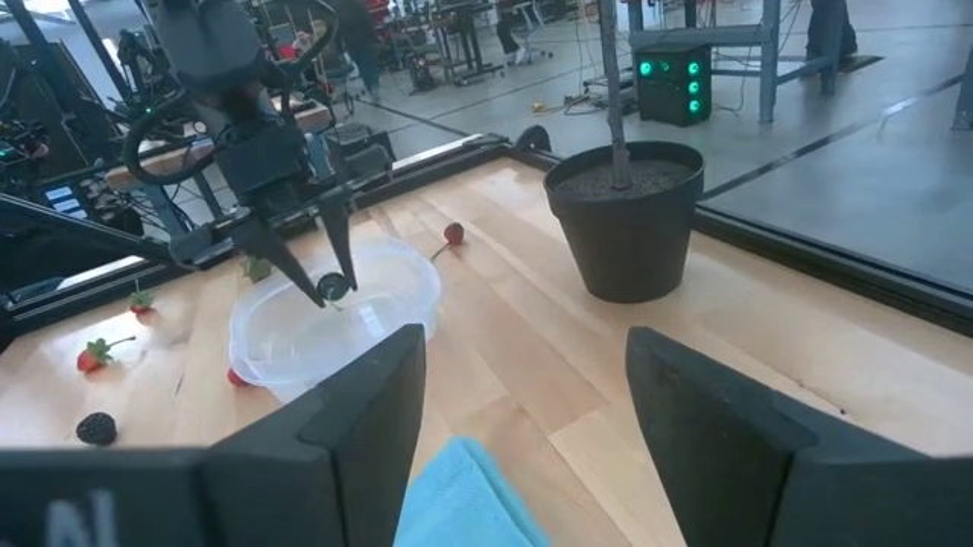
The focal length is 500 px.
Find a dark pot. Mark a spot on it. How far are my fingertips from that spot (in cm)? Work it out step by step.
Where the fingertips would meet: pixel (535, 357), depth ≈ 10.9 cm
Dark pot: pixel (627, 233), depth ≈ 35.0 cm
Ahead = object depth - fingertip depth = 35.0 - 10.9 = 24.1 cm
Right of the fingertips ≈ 8.8 cm
Down from the fingertips ≈ -4.7 cm
Distance = sqrt(ahead^2 + right^2 + down^2) = sqrt(24.1^2 + 8.8^2 + (-4.7)^2) = 26.1 cm
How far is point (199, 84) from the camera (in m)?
0.331
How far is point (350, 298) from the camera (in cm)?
48.7
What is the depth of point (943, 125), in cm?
234.5
